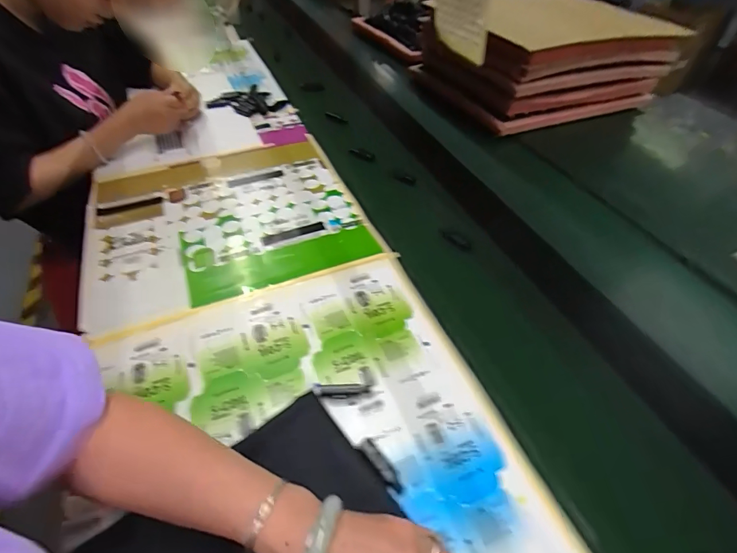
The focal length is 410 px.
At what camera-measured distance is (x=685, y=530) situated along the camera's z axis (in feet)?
1.46

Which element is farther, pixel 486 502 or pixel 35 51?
pixel 35 51

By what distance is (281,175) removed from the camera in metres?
0.72

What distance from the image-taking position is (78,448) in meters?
0.30

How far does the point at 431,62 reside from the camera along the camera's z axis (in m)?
0.99

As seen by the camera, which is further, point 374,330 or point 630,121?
point 630,121

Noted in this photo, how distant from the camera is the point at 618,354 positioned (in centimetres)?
55.6

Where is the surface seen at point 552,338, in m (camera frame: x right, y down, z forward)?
(0.245, 0.082, 0.551)

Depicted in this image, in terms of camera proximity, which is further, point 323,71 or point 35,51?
point 323,71

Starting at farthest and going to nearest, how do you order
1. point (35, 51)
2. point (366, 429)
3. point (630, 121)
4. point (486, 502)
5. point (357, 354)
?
point (630, 121)
point (35, 51)
point (357, 354)
point (366, 429)
point (486, 502)

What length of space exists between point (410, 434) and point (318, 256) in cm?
27.5

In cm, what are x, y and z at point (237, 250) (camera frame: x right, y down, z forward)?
(-19.1, -3.9, 59.6)

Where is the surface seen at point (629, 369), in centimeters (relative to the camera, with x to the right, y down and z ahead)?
(34.4, 12.2, 54.5)

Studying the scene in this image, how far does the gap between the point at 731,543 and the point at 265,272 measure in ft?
1.95

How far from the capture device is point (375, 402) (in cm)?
44.1

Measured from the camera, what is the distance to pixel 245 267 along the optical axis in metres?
0.57

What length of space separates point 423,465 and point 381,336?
0.15 meters

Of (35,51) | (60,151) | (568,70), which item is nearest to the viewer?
(35,51)

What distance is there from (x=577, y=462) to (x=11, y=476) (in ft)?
1.80

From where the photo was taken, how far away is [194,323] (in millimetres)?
507

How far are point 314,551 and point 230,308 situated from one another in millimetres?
309

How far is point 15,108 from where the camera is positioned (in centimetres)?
62.8

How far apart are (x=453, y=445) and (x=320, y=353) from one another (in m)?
0.17
